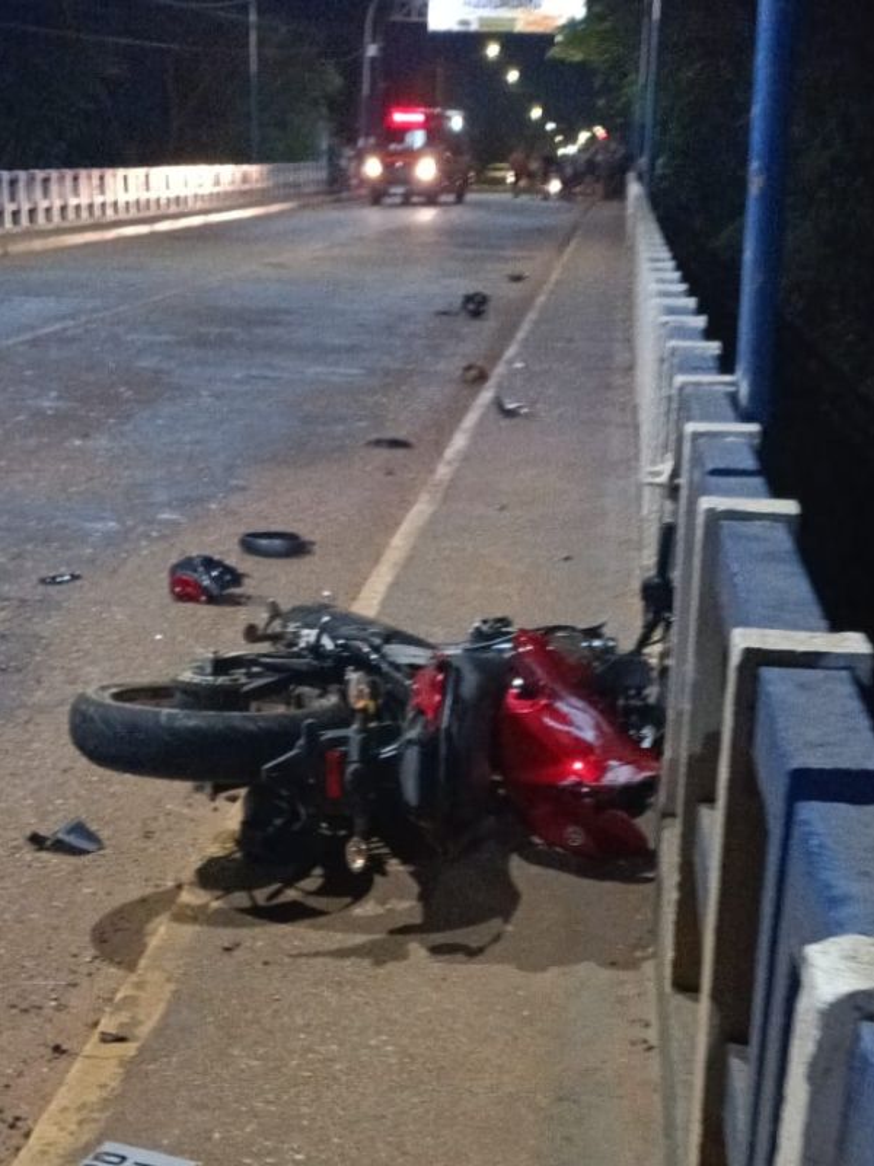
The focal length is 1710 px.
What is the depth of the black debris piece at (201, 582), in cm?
728.1
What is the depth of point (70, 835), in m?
4.824
